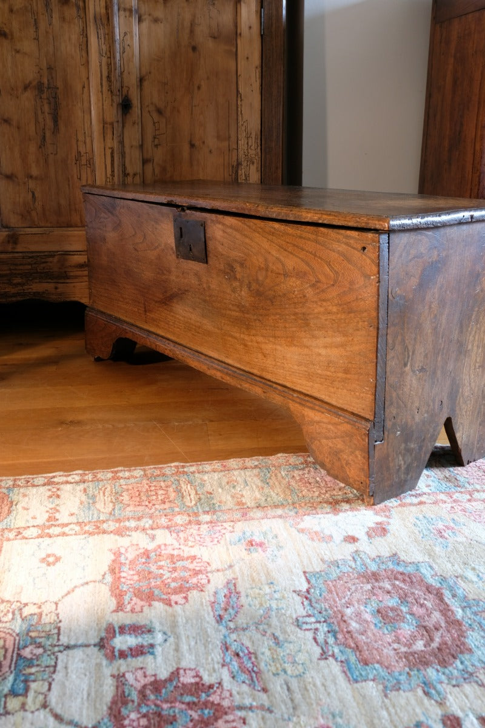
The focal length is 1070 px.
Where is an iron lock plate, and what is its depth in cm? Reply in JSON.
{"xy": [190, 239], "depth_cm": 262.3}
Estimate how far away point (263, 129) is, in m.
3.450
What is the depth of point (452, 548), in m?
2.108
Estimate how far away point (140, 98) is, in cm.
338.5
